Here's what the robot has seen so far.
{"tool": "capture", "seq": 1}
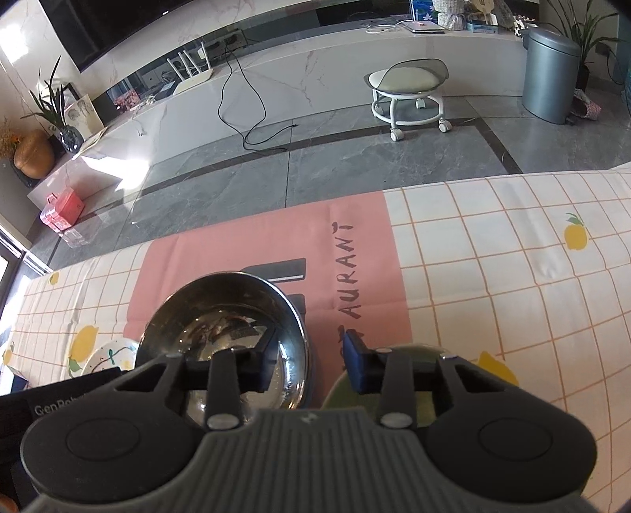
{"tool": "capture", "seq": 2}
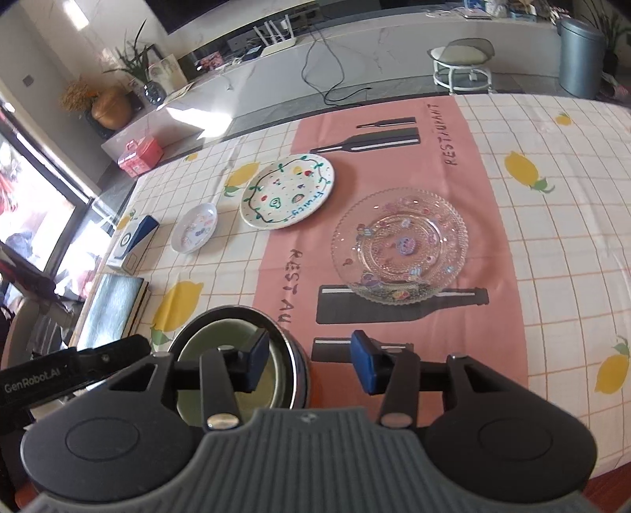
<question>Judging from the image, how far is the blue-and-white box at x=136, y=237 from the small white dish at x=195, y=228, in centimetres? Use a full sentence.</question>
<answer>A straight line from the blue-and-white box at x=136, y=237 to the small white dish at x=195, y=228 would be 13.2 centimeters long.</answer>
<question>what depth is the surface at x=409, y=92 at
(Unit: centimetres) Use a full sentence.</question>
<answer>Seen from the camera, the surface at x=409, y=92 lies at a depth of 114.1 centimeters.</answer>
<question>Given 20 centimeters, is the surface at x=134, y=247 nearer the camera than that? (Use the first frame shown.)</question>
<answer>no</answer>
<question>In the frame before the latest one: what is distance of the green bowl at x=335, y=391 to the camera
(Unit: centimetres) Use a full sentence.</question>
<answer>Along the camera's viewing axis, the green bowl at x=335, y=391 is 15.3 centimeters out.</answer>
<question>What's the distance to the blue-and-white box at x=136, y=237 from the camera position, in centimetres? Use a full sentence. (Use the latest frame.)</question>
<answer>The camera is separated from the blue-and-white box at x=136, y=237 by 47.4 centimeters.</answer>
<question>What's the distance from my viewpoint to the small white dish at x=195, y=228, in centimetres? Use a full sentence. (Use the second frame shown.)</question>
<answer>The estimated depth of the small white dish at x=195, y=228 from the camera is 45.6 centimeters.</answer>
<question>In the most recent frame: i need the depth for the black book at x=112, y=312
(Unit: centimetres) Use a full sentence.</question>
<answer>The black book at x=112, y=312 appears at a camera distance of 40.5 centimeters.</answer>
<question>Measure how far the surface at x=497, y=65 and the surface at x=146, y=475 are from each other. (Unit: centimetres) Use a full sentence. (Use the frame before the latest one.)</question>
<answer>distance from the surface at x=497, y=65 to the surface at x=146, y=475 is roughly 148.3 centimeters</answer>
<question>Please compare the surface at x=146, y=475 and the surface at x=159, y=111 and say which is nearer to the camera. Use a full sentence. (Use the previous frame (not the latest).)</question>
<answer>From the camera's viewpoint, the closer of the surface at x=146, y=475 and the surface at x=159, y=111 is the surface at x=146, y=475.</answer>
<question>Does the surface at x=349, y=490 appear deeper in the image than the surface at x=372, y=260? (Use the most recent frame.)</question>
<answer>no</answer>
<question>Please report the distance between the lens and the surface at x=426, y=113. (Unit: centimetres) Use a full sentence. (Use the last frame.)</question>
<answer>The z-distance from the camera to the surface at x=426, y=113 is 41.3 centimeters.</answer>
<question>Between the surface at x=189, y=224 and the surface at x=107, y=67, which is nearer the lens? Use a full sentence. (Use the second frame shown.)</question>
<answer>Of the surface at x=107, y=67 and the surface at x=189, y=224, the one in front from the camera's view is the surface at x=189, y=224.</answer>
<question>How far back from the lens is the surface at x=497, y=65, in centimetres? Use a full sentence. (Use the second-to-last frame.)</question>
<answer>From the lens, the surface at x=497, y=65 is about 86.0 centimeters away.</answer>
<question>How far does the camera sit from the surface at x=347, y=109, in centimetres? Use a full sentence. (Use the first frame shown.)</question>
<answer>Looking through the camera, the surface at x=347, y=109 is about 113.5 centimeters away.</answer>
